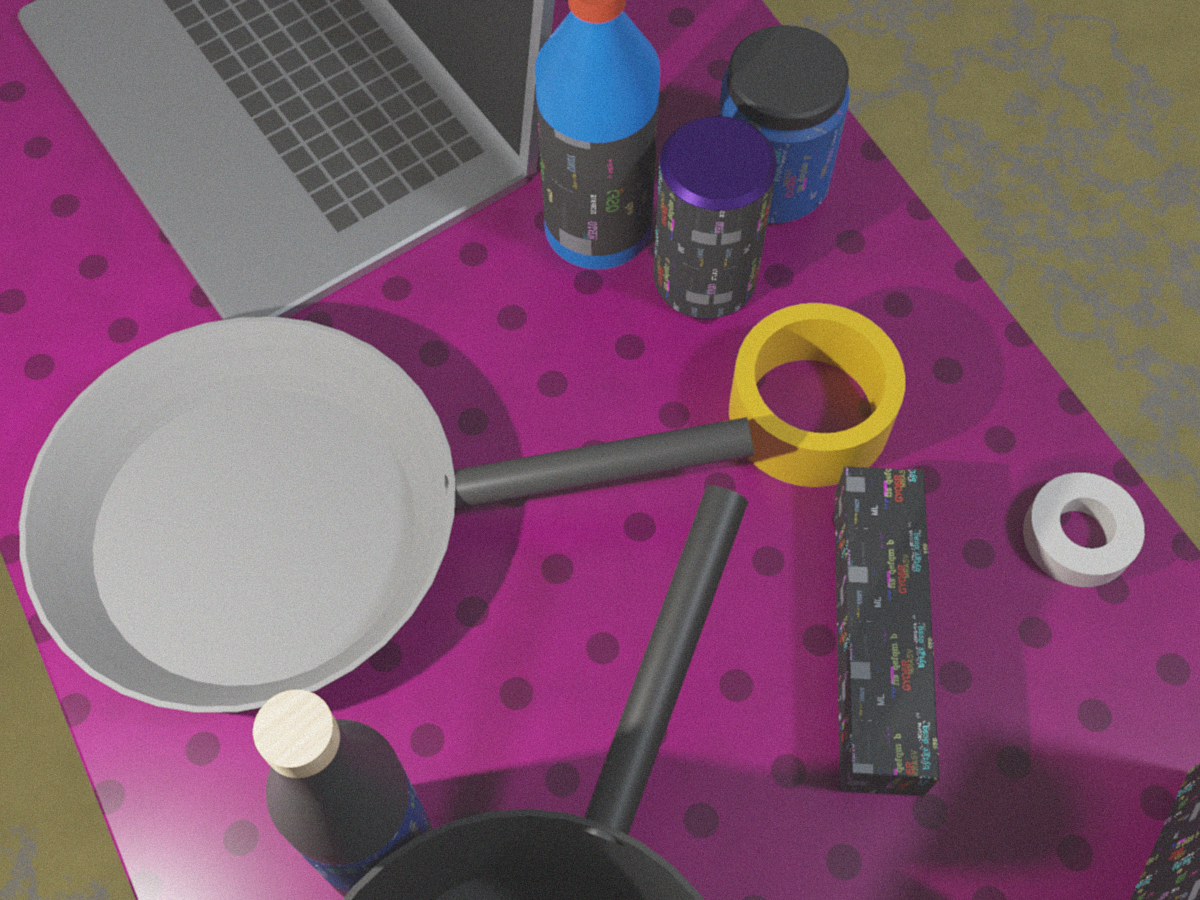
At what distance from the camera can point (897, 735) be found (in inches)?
29.04

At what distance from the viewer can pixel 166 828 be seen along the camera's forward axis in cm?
75.7

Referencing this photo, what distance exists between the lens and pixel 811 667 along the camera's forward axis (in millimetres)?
796

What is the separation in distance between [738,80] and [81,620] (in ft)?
1.591

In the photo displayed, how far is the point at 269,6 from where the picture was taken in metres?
0.997

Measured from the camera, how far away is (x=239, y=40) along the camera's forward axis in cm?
98.3

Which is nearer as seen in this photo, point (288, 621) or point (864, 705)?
point (864, 705)

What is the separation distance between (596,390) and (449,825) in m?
0.316

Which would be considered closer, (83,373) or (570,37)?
(570,37)

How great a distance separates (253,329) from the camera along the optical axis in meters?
0.848

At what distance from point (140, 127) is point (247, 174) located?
8.5 centimetres

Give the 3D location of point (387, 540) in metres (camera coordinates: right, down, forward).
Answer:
(-0.123, 0.052, 0.826)

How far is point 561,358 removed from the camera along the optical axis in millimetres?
885

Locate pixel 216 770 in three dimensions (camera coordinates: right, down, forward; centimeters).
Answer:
(-20.7, 17.3, 77.1)

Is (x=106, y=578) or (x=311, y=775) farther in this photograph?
(x=106, y=578)

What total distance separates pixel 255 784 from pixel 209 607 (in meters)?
0.106

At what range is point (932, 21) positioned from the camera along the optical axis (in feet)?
6.771

